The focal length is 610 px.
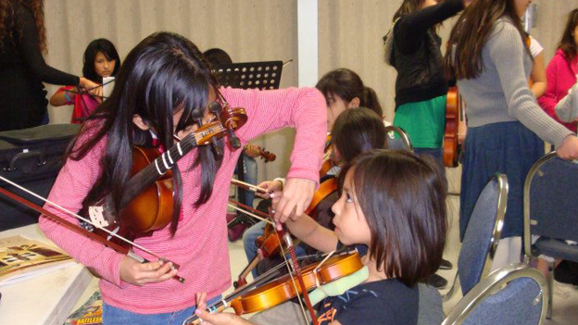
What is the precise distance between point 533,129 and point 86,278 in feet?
4.88

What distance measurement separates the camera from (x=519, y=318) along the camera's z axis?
3.50 feet

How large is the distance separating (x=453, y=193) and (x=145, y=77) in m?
3.95

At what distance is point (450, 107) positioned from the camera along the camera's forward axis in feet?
8.67

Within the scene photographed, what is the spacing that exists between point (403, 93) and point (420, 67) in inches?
5.3

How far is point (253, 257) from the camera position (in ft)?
7.34

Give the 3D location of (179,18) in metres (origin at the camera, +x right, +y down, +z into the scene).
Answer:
(-0.79, -1.03, 4.39)

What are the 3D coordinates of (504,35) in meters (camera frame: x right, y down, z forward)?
(0.73, -0.43, 2.10)

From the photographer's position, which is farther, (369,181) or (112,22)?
(112,22)

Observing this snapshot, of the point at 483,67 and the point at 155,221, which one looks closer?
the point at 155,221

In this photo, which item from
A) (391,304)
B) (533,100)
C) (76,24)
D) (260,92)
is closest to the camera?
(391,304)

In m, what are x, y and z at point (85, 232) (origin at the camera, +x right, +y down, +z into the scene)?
(-0.40, 0.14, 1.20)

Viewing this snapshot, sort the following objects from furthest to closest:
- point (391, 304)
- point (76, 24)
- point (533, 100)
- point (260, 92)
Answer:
point (76, 24) > point (533, 100) > point (260, 92) > point (391, 304)

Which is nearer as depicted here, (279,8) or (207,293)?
(207,293)

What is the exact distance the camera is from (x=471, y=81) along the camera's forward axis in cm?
223

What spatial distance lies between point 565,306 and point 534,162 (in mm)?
747

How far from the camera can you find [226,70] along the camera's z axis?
113 inches

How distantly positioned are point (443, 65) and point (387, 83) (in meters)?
1.93

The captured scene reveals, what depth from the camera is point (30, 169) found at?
1.81 metres

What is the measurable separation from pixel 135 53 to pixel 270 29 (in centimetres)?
345

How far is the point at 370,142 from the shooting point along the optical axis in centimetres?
202

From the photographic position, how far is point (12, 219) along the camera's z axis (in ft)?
5.78

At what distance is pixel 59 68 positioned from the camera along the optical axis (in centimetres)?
429
